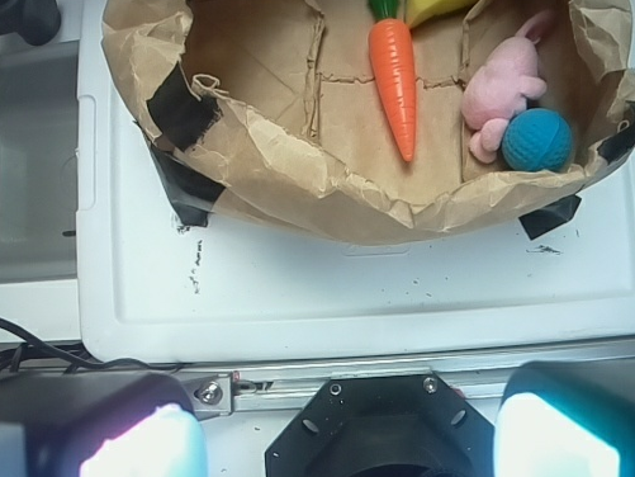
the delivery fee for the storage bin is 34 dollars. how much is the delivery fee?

34 dollars

Please report the distance between the lens and the white lid at x=391, y=287. (Unit: millimeters) Roughly is fine. Digits only.

275

Please tell me the depth of the point at x=10, y=185 as seen from the camera. (Unit: millimeters) Roughly is fine. Digits only.

300

distance the white lid at x=391, y=287 and the point at x=10, y=185
(Unit: millimeters) Roughly is fine. Digits only.

283

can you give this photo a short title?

toys in a brown paper container

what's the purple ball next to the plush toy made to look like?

the ball is blue, not purple

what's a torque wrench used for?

it tightens bolts or nuts to a specific set torque.

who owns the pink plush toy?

i can't tell who owns it from a photo.

